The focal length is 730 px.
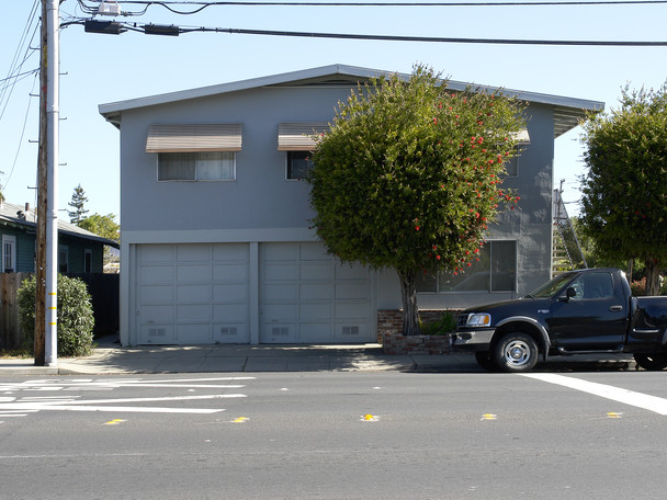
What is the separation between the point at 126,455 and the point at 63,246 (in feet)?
55.2

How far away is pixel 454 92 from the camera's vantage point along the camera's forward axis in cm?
1714

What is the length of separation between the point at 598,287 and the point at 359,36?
6.37 metres

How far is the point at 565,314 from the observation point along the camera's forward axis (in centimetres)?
1278

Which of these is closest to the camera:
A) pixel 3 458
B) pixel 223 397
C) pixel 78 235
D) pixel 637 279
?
pixel 3 458

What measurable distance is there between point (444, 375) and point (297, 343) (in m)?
5.46

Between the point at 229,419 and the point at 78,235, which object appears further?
the point at 78,235

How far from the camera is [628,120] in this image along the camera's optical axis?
15145mm

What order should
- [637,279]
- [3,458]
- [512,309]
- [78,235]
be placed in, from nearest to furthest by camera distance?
[3,458] < [512,309] < [78,235] < [637,279]

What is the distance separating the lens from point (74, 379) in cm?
1288

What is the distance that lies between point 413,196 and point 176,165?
658cm

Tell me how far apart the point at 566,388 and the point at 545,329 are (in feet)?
7.42

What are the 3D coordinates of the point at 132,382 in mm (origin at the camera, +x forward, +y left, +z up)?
(12461, 3442, -2260)

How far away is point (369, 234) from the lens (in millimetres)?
14097

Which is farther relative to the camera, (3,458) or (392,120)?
(392,120)

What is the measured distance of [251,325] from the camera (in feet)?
56.7

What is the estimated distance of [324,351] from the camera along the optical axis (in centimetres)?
1614

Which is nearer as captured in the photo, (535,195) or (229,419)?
(229,419)

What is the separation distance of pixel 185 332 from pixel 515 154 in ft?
29.0

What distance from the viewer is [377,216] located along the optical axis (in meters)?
13.8

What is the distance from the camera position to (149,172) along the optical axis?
17.4 m

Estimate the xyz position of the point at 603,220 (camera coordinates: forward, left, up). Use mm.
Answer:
(15831, -5857, 630)

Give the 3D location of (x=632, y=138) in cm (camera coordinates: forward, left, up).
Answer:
(1471, -602, 224)
